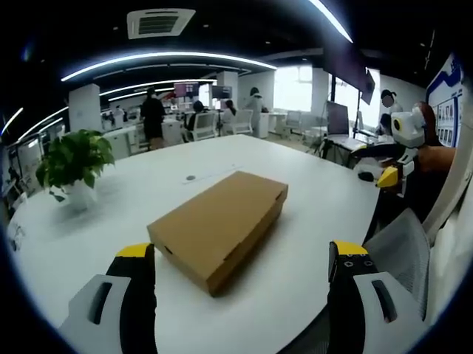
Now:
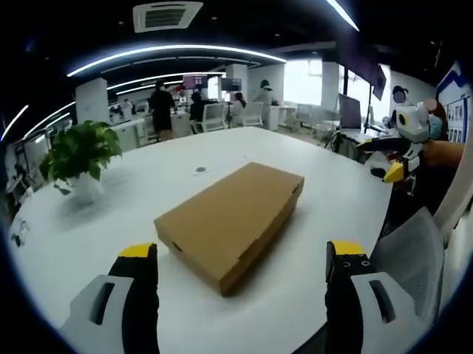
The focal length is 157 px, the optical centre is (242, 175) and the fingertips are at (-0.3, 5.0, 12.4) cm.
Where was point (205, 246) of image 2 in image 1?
[194, 249]
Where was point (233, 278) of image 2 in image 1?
[219, 278]
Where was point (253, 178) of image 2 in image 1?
[239, 186]
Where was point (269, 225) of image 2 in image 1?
[252, 230]
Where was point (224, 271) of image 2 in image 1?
[210, 271]
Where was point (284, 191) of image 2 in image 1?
[268, 198]
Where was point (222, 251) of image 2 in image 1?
[209, 253]
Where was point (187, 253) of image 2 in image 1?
[177, 256]
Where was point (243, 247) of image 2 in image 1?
[228, 249]
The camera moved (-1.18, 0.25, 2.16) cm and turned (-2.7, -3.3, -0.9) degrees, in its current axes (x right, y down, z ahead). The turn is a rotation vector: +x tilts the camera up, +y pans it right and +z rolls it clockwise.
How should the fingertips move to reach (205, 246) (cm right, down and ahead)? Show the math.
Same point in image 1: (194, 249)
Lens distortion: too large to triangulate
Depth by eye ≈ 19.2 cm
Right of the camera ≈ -4.9 cm
Down from the camera ≈ 9.6 cm
From the fingertips = (right, down, depth) - fingertips = (-4.9, 9.6, 19.2) - (-0.3, 5.0, 12.4) = (-4.6, 4.6, 6.8) cm
Would closing now pinch that exact spot? no
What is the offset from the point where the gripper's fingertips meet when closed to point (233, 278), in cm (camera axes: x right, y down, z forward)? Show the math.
Same point in image 1: (219, 278)
Lens distortion: too large to triangulate
Depth by eye ≈ 18.7 cm
Right of the camera ≈ -1.3 cm
Down from the camera ≈ 14.6 cm
From the fingertips = (right, down, depth) - fingertips = (-1.3, 14.6, 18.7) - (-0.3, 5.0, 12.4) = (-1.0, 9.6, 6.3) cm
Would closing now pinch that exact spot? no
